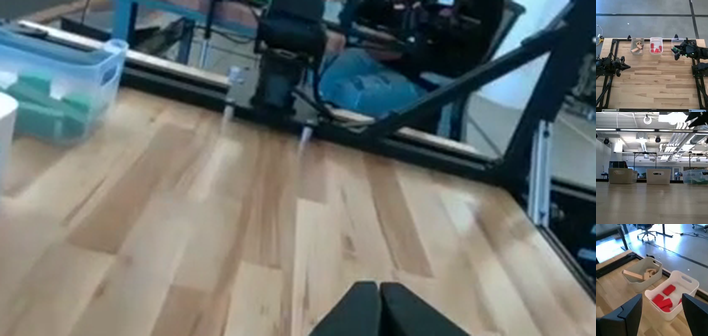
- How far from the camera would you say the surface at <156, 326> is?
[A] 0.2 m
[B] 0.3 m
- [B]
- How far from the camera would you say the surface at <408, 57> is?
[A] 2.0 m
[B] 3.5 m
- [A]
- How far from the camera would you say the surface at <445, 308> is?
[A] 2.1 m
[B] 1.0 m
[C] 0.4 m
[D] 0.2 m
- [C]
- How far from the camera would you say the surface at <20, 6> is?
[A] 7.8 m
[B] 3.9 m
[C] 5.5 m
- [B]
- How far from the camera would you say the surface at <224, 96> is?
[A] 0.8 m
[B] 0.5 m
- [A]
- How far from the camera would you say the surface at <445, 20> is?
[A] 0.6 m
[B] 1.0 m
[C] 1.9 m
- [C]
- Compute the depth of the surface at <429, 9> in camera coordinates.
[A] 0.7 m
[B] 3.0 m
[C] 1.2 m
[D] 1.8 m
- [D]
